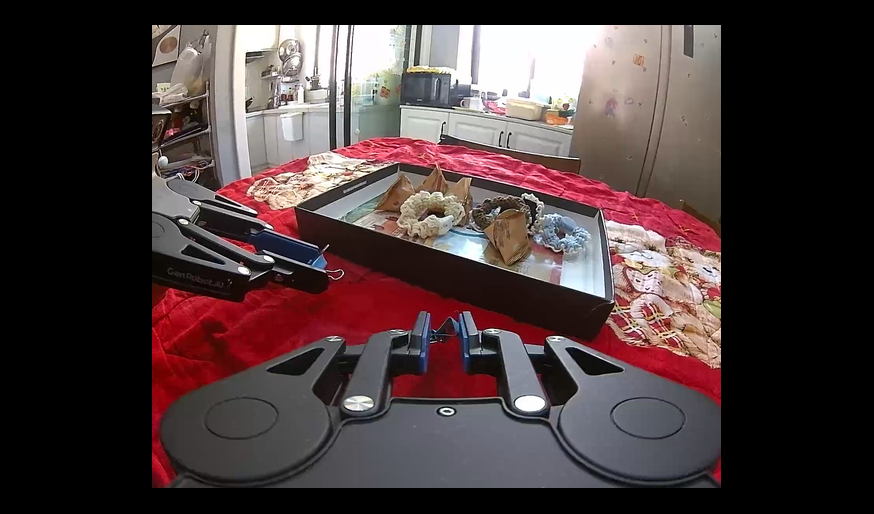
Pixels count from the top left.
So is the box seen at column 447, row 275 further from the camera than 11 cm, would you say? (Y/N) Y
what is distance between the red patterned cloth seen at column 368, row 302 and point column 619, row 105 142.9 cm
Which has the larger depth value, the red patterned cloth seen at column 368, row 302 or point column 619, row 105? point column 619, row 105
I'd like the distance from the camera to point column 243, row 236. 18.8 cm
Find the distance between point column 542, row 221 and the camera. 32.1 cm
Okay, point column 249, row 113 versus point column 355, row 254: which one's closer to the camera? point column 355, row 254
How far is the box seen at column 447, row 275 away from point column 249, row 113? 396.0 cm
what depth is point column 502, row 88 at 204.8 cm
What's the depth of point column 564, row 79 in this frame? 173.5 cm
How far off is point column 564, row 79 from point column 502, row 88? 52.8 cm
